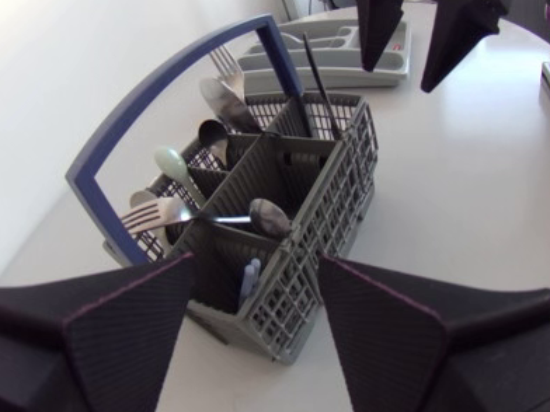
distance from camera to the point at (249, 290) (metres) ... 0.172
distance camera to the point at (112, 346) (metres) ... 0.054
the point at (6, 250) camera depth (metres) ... 0.479
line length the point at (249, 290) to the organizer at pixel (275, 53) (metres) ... 0.205
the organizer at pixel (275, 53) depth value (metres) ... 0.262
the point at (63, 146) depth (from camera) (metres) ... 0.582
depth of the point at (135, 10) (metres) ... 0.673
